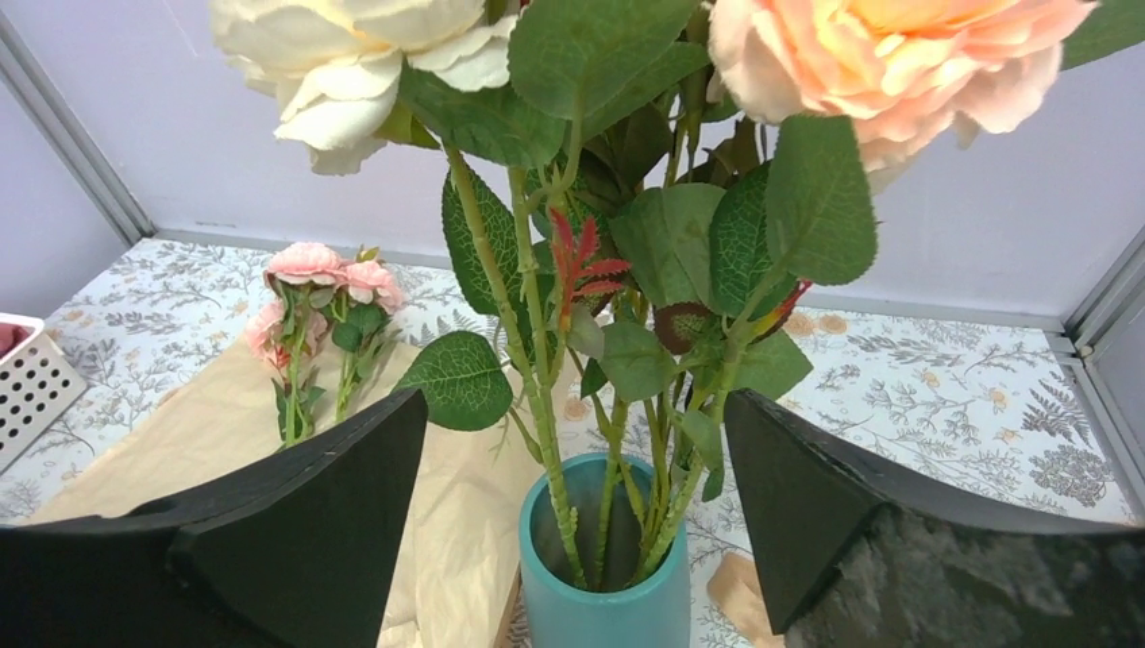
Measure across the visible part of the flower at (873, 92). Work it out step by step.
Physical span ~ 6.1 cm
Endpoints: (732, 92), (1044, 92)
Span in pixels = 1044 - 732 = 312 px
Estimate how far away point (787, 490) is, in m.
0.108
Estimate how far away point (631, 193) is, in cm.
17.4
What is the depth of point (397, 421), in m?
0.128
